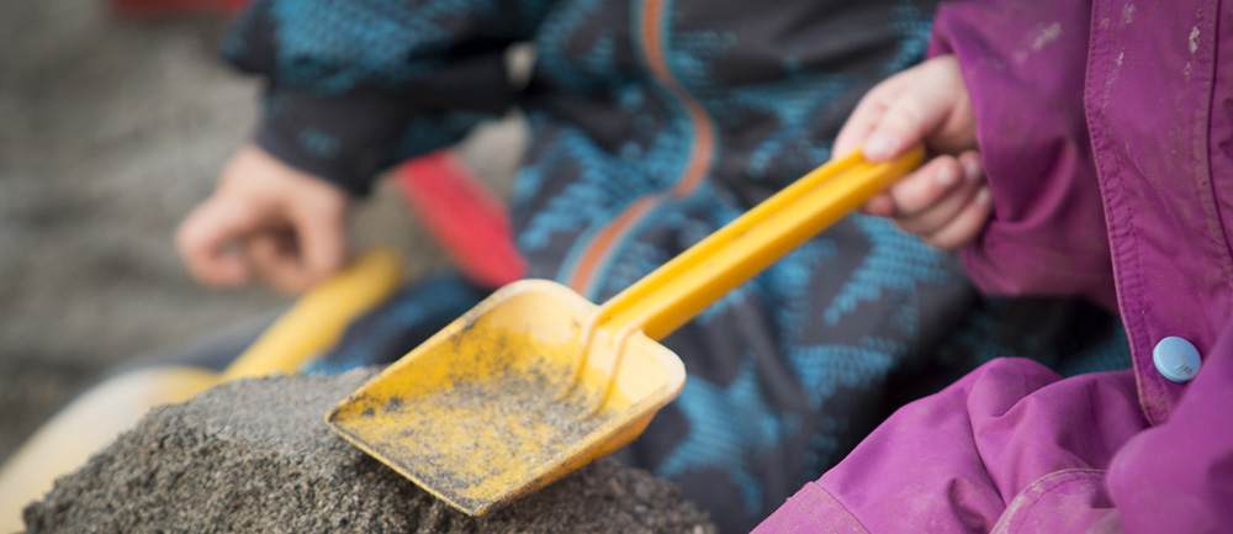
The real width of the shovel handle at x=749, y=246 is roughly 0.020 meters.
The real-world distance between the yellow plastic shovel at x=572, y=355 and the shovel handle at x=749, y=246 is approximately 0.075 meters.
Seen from the camera, the shovel handle at x=749, y=246 lies at a depth of 0.389 meters.
Tip to tip, the shovel handle at x=749, y=246 measures about 0.135 meters.
